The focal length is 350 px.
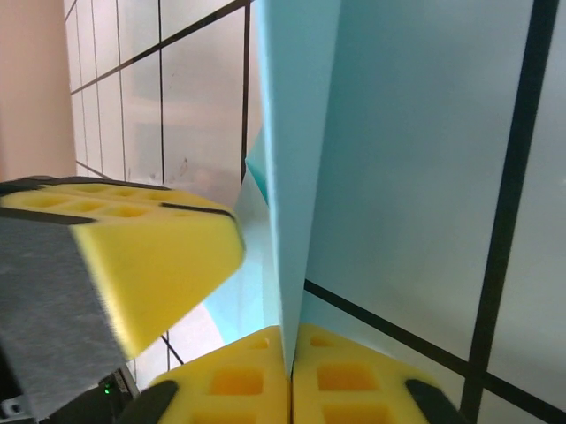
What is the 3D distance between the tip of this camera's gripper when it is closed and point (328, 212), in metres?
0.040

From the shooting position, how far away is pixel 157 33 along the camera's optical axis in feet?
0.690

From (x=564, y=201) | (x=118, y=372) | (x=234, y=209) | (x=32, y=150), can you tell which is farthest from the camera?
(x=32, y=150)

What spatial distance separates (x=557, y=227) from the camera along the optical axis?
0.203 ft

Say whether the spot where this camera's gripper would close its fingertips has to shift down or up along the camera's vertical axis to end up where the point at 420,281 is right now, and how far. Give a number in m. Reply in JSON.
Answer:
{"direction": "up", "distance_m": 0.018}

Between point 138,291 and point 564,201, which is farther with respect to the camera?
point 138,291

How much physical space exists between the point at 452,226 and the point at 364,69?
4.7 cm

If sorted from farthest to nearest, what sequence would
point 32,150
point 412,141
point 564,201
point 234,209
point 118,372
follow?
1. point 32,150
2. point 118,372
3. point 234,209
4. point 412,141
5. point 564,201

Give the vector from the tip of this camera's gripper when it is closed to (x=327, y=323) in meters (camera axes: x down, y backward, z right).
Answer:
(0.000, -0.020, 0.012)

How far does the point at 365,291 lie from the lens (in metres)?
0.099

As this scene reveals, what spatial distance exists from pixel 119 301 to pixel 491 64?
0.309 feet

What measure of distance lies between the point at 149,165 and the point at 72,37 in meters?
0.356

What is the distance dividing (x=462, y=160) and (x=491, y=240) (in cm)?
1.8

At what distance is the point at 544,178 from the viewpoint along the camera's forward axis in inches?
2.47

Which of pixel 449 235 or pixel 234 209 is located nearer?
pixel 449 235

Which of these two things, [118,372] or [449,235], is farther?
[118,372]

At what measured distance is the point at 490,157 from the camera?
0.069m

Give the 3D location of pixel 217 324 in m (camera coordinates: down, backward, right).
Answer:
(0.056, -0.180, -0.033)

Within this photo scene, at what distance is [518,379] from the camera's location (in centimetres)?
6.9

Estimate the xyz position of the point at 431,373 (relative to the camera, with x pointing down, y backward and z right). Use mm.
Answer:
(39, -85, 36)

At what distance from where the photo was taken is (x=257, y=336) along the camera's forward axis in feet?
0.269

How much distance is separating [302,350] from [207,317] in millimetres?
128

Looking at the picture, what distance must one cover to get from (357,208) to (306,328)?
36mm

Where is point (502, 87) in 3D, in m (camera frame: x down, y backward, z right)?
(-0.025, -0.067, 0.042)

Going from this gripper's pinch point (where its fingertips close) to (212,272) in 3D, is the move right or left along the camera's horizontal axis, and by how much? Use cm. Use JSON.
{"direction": "left", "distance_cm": 2.1}

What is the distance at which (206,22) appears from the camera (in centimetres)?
16.0

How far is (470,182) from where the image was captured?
0.073 m
